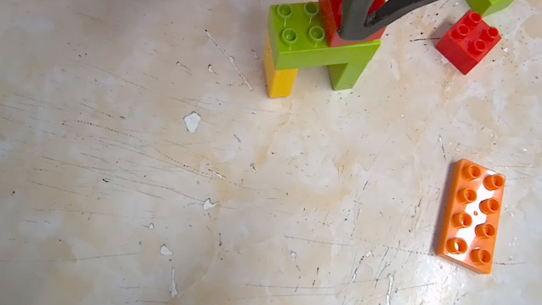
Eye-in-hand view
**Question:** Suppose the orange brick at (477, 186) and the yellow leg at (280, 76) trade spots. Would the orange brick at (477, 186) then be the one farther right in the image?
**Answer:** No.

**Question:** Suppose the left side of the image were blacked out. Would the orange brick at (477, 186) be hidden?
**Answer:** No.

